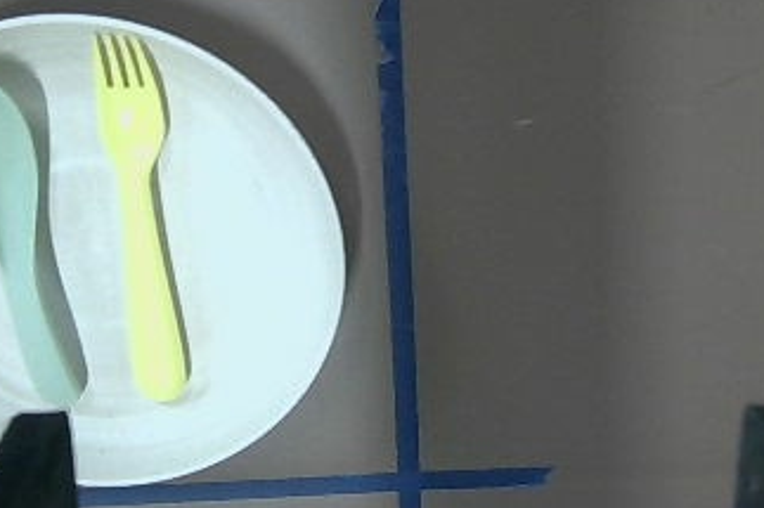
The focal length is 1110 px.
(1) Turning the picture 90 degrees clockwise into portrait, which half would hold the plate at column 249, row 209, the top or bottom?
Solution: Top
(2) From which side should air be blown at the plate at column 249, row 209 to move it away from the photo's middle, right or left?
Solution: Right
